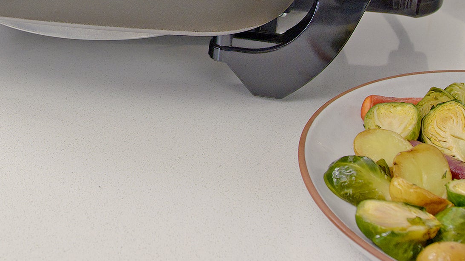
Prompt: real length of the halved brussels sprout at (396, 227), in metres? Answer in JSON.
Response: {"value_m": 0.045}

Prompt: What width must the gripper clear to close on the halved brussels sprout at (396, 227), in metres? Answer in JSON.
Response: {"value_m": 0.030}

